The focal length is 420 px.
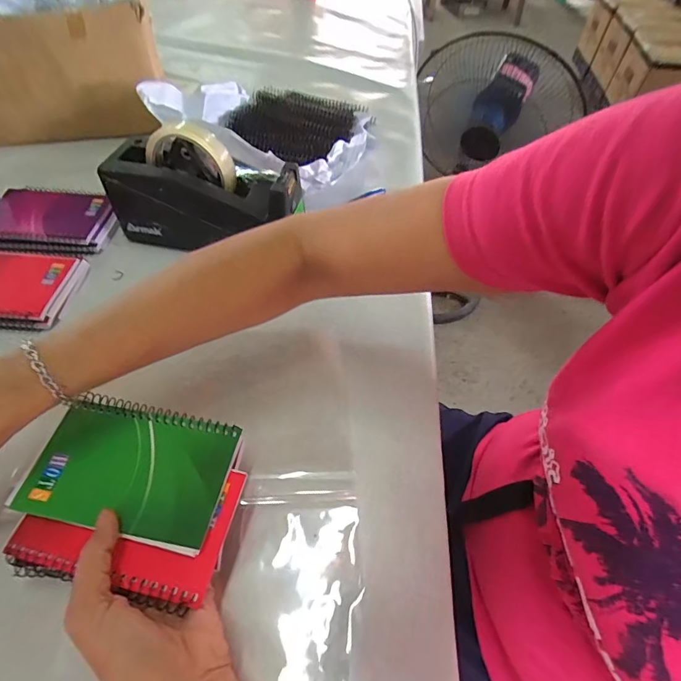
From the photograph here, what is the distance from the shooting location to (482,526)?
15.84 inches

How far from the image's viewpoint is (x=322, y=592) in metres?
0.287

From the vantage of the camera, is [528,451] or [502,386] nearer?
[528,451]

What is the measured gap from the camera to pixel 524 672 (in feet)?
1.217

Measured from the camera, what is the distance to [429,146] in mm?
1143

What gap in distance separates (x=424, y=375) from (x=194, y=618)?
25.7cm

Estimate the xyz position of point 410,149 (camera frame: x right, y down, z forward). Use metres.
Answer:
(0.105, -0.288, 0.638)

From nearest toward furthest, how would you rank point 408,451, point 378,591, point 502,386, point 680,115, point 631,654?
point 680,115 < point 631,654 < point 378,591 < point 408,451 < point 502,386

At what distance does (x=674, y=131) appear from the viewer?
0.172 m

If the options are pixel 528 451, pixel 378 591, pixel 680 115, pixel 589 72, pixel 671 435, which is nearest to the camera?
pixel 680 115

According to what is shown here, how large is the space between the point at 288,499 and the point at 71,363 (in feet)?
0.583

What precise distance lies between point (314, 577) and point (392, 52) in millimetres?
939

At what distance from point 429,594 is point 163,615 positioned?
0.170 metres

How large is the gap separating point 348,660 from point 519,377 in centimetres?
116.0

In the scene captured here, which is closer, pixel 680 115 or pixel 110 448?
pixel 680 115

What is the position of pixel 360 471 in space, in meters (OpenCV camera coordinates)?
(0.016, 0.105, 0.339)

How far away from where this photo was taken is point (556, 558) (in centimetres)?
32.5

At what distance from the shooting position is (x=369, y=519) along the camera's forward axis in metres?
0.317

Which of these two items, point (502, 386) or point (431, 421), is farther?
point (502, 386)

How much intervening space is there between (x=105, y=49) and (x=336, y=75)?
0.431m

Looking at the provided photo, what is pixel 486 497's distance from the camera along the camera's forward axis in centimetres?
40.9

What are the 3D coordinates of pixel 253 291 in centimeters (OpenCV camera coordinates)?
(-6.2, -3.5, 29.8)

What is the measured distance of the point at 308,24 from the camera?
1.015 m
